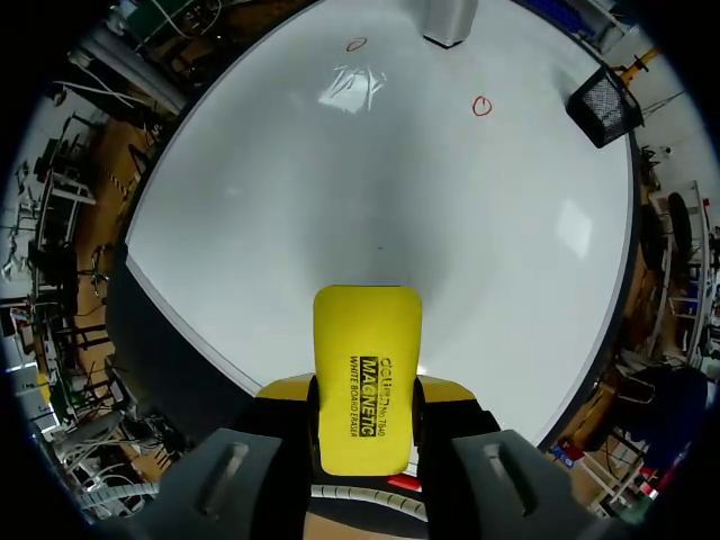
- the spot at (533, 178) distance to camera (inches): 6.7
- viewer distance to the spot at (401, 86) (inches): 7.0
- closer to camera (the spot at (394, 300) vs the spot at (537, 398)): spot at (394, 300)
